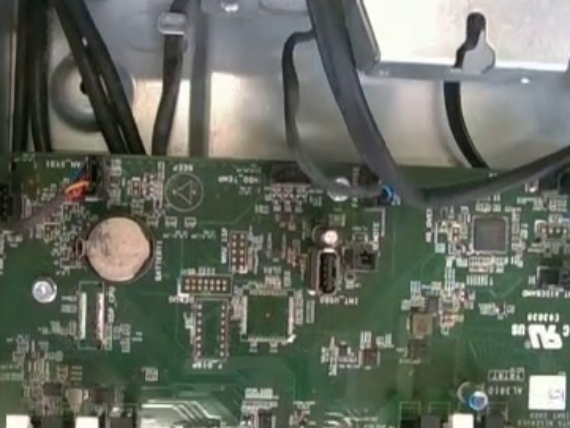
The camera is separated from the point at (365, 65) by 136 mm.
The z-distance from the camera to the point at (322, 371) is 208 mm.
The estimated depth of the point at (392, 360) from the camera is 211 mm.
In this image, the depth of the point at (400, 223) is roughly 214 mm.
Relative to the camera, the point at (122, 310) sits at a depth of 199 mm.
